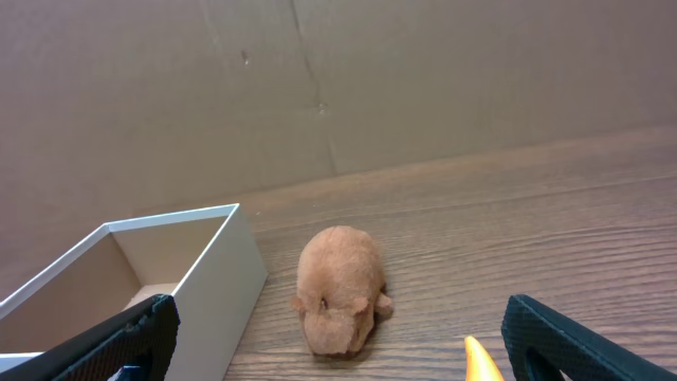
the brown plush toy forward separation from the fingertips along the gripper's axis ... 140 millimeters
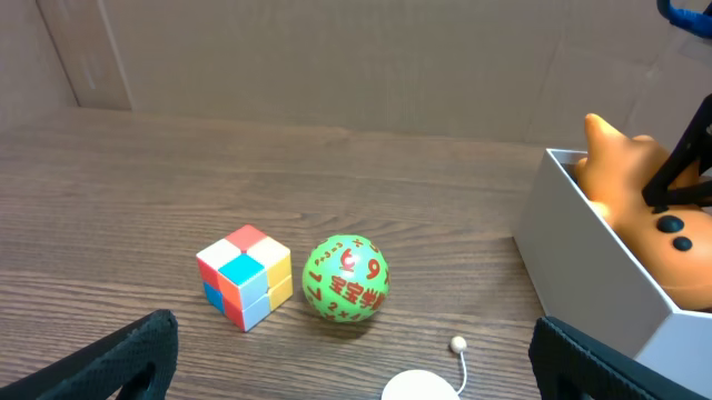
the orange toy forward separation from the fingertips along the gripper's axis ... 136 millimeters
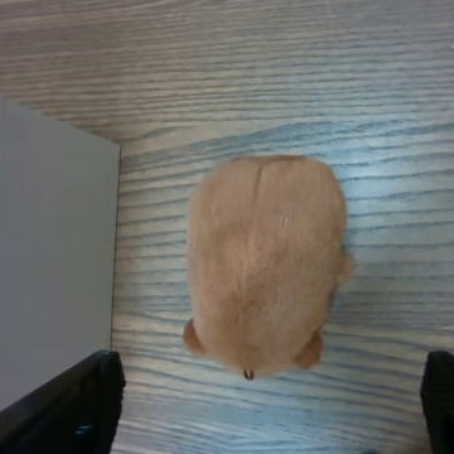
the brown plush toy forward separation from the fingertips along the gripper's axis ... 71 millimeters
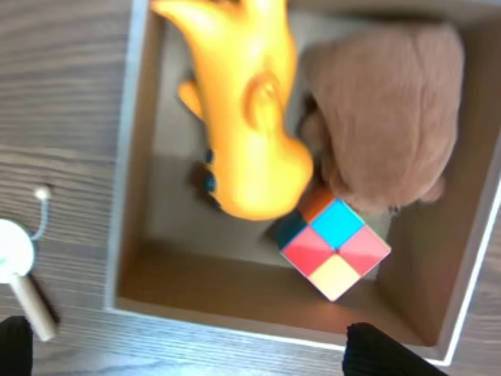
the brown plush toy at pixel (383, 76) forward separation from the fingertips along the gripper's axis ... 150 millimeters
